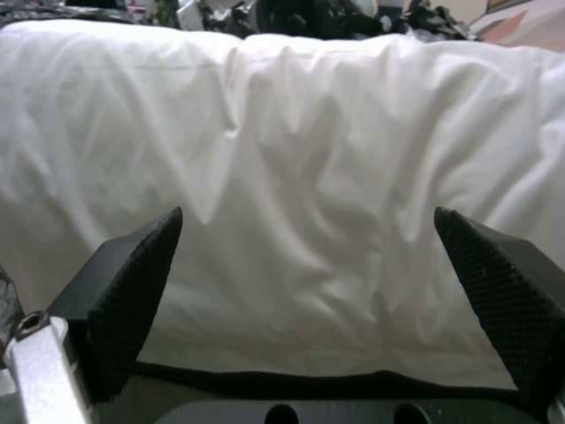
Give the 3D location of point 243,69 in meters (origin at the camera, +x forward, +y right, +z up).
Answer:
(0.268, -0.037, 0.101)

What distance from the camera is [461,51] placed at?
25.7 cm

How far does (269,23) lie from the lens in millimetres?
451

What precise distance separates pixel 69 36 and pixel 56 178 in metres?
0.11

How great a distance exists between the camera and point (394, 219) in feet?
0.82

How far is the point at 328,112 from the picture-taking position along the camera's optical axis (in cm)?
25.5

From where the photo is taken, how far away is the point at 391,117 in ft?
0.81

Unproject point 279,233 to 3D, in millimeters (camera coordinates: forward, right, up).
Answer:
(266, -3, -15)

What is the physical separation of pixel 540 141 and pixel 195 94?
0.30m

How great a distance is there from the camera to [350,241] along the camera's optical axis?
26.2cm

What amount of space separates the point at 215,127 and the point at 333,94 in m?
0.11

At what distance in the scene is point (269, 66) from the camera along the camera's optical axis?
0.872 ft

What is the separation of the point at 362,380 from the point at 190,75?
11.49 inches

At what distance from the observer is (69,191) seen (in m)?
0.28

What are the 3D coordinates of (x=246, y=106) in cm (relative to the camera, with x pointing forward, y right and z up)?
(26.3, -3.4, 7.3)

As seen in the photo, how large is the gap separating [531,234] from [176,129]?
1.031ft

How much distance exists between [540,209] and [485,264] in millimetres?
193

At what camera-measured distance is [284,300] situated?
0.911ft
